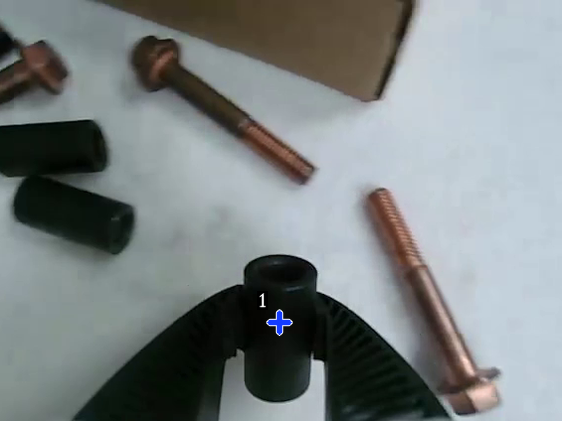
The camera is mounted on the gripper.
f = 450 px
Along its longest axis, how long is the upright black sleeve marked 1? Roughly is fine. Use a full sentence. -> Tip to tip, the upright black sleeve marked 1 measures about 0.04 metres.
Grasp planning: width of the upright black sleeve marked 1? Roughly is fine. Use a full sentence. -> A gripper closing on the upright black sleeve marked 1 needs an opening of about 0.02 metres.
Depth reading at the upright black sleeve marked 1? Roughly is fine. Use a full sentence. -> The picture puts the upright black sleeve marked 1 at a depth of 0.12 metres.
